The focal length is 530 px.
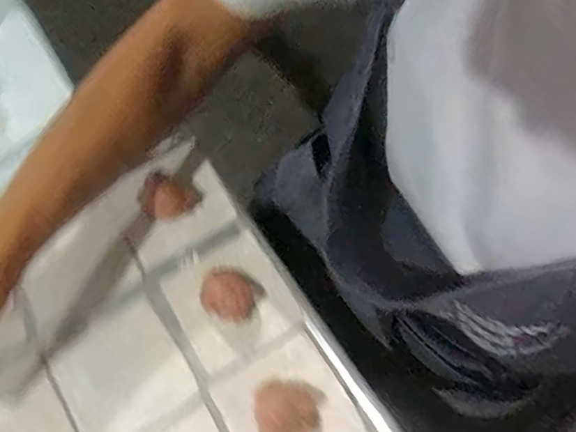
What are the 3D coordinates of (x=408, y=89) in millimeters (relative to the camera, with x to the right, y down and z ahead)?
(63, -66, 278)

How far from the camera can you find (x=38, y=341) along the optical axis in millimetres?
366

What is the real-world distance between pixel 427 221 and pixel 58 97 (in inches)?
13.96

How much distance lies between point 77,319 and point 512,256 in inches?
11.40

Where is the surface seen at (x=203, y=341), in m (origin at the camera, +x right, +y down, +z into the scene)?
(-0.059, 0.087, 0.369)

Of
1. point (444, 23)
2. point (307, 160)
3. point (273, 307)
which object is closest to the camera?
point (444, 23)

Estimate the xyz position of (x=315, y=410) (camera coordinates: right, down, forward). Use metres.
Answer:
(0.018, 0.127, 0.344)

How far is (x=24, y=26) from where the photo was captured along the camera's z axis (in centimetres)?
50.8

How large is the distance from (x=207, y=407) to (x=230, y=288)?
7.9 cm

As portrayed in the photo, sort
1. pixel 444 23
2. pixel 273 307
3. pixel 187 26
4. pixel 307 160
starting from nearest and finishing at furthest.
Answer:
1. pixel 444 23
2. pixel 187 26
3. pixel 273 307
4. pixel 307 160

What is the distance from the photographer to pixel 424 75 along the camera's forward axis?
267mm

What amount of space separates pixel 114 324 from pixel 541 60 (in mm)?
311

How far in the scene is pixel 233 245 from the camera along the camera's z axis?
39.8cm

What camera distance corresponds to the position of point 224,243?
400 millimetres

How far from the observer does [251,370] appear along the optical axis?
358mm

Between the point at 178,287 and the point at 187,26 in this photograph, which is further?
the point at 178,287

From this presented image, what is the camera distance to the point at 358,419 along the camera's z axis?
0.34 metres

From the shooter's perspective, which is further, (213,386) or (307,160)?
(307,160)

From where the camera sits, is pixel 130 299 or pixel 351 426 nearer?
pixel 351 426

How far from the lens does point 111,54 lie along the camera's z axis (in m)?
0.34

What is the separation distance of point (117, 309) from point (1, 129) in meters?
0.19

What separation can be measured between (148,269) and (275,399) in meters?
0.13

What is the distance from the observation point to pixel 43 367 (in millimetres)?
359
